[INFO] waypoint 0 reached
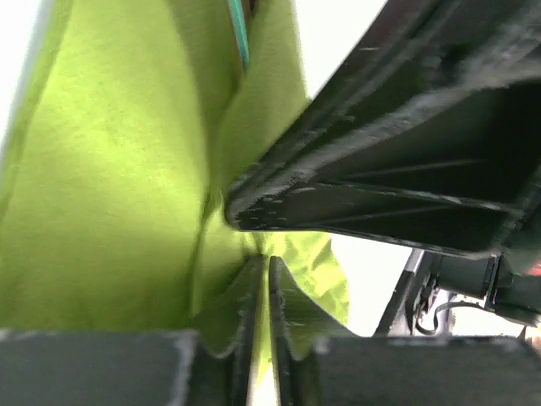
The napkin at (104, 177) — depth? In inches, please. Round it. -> 4 inches.
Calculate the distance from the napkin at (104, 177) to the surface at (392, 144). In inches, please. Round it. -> 3 inches.
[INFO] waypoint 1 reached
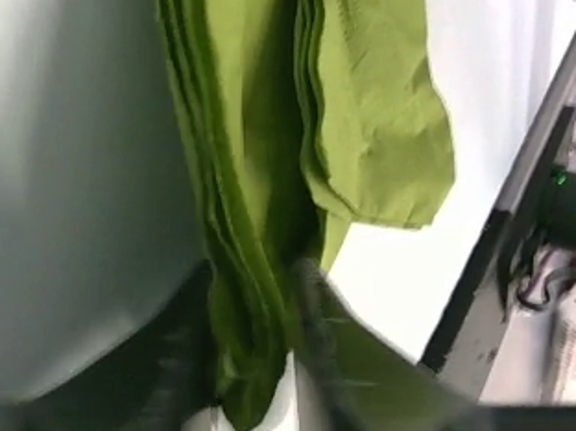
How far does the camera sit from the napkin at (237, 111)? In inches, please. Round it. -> 5 inches.
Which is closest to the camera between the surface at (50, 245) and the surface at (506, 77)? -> The surface at (50, 245).
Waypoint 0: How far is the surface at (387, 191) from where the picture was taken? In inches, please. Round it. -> 4 inches.
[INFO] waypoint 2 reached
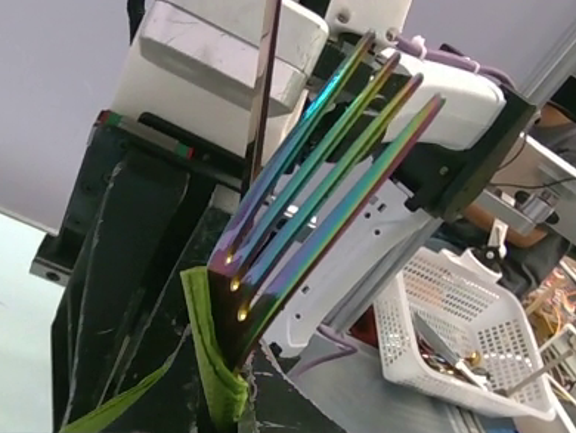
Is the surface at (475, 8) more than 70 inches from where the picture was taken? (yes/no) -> No.
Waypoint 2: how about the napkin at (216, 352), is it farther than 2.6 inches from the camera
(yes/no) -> Yes.
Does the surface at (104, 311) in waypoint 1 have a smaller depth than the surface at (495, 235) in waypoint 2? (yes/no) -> Yes.
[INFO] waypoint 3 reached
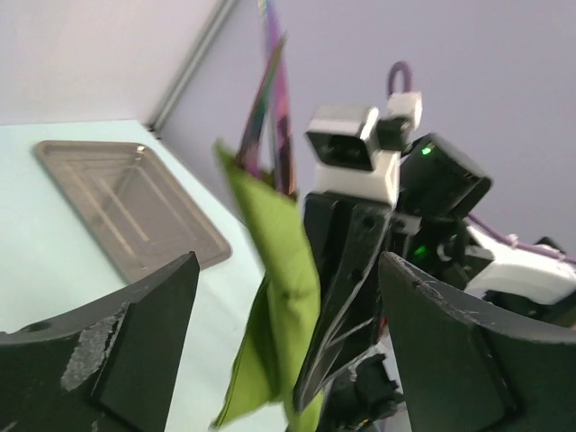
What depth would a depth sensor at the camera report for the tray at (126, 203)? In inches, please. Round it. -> 26 inches.
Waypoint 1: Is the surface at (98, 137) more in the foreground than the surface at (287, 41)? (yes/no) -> Yes.
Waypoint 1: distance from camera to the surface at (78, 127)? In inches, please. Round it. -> 5 inches.
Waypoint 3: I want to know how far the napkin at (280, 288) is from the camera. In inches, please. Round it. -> 6 inches.
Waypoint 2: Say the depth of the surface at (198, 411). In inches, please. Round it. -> 3 inches.
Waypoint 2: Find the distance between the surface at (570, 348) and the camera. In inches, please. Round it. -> 157 inches.
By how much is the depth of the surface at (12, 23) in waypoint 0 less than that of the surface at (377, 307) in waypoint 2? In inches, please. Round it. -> 38 inches.
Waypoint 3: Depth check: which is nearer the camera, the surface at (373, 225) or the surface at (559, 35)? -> The surface at (373, 225).
